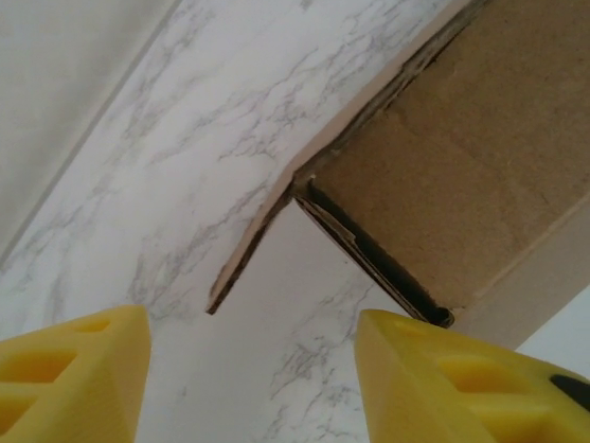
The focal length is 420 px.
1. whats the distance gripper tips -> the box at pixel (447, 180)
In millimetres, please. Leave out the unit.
55
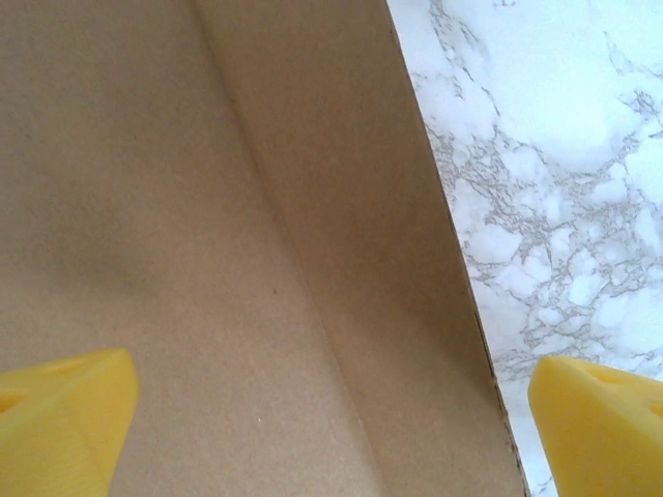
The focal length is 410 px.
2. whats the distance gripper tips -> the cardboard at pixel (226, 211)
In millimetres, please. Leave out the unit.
97
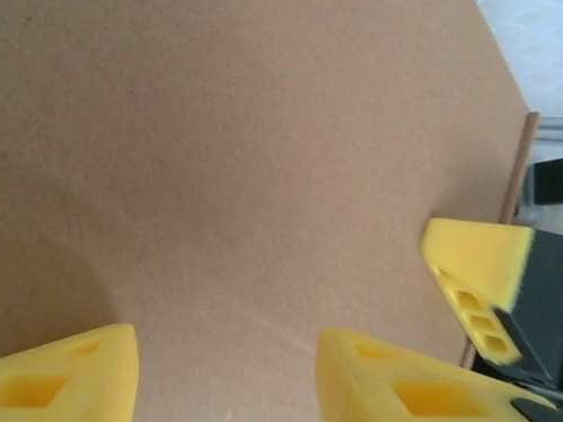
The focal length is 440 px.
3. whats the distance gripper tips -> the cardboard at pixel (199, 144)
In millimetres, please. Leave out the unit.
48
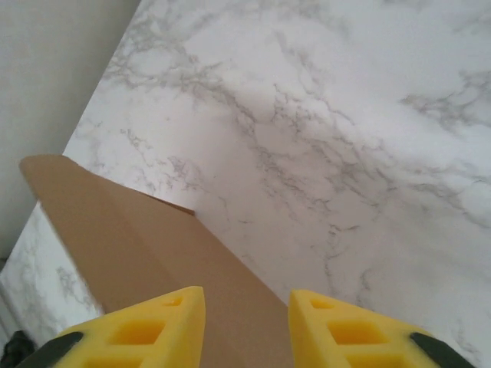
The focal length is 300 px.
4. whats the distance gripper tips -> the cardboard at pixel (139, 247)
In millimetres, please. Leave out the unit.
144
